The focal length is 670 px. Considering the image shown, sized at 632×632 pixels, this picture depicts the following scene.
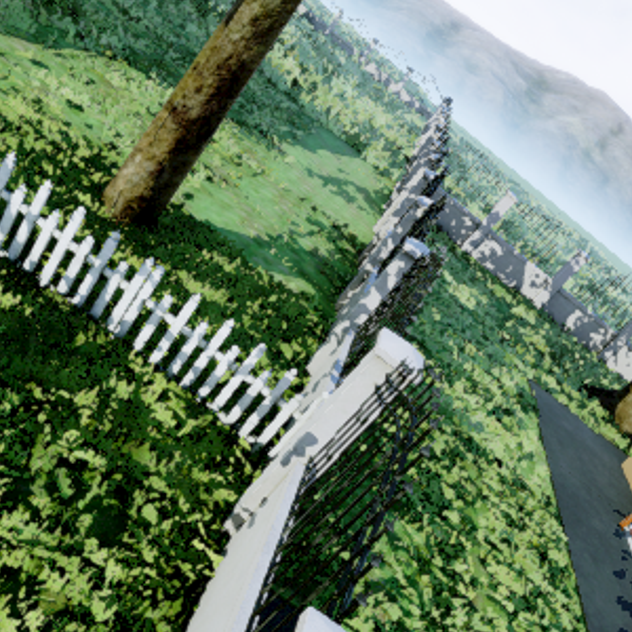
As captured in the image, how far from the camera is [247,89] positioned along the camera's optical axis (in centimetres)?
2126

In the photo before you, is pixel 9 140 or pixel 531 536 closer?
pixel 9 140

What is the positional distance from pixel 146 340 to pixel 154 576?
2631 millimetres

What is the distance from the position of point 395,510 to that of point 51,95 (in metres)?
8.22

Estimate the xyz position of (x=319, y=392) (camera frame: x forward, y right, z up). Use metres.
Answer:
(7.58, 0.03, -0.89)

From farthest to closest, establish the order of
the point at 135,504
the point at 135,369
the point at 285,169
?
the point at 285,169 > the point at 135,369 > the point at 135,504

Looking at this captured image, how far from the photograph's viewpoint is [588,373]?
70.2 feet

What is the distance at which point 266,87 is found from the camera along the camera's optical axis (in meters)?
23.5

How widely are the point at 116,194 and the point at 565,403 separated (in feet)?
42.6

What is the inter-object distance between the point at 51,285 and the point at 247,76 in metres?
3.53

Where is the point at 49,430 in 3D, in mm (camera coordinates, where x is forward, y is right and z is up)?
(5726, -2324, -1010)

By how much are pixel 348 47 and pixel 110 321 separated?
46916 millimetres

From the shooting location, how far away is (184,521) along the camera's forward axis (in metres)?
5.87

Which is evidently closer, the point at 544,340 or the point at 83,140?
the point at 83,140

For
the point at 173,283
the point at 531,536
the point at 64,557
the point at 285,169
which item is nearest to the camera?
the point at 64,557

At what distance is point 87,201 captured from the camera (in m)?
9.02

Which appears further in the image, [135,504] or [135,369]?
[135,369]

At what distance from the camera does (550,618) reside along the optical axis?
8887 mm

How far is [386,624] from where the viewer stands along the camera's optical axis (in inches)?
262

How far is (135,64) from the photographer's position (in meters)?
15.5

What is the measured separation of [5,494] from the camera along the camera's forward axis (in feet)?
16.9

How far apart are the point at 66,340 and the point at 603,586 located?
9.15m

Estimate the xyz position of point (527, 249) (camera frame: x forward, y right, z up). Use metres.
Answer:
(30.34, 9.24, 2.78)
